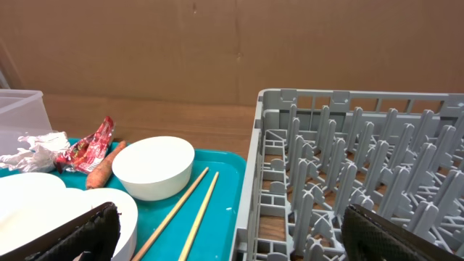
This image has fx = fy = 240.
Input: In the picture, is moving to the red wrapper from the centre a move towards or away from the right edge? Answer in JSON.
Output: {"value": "away from"}
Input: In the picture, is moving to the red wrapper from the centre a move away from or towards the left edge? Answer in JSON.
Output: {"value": "towards"}
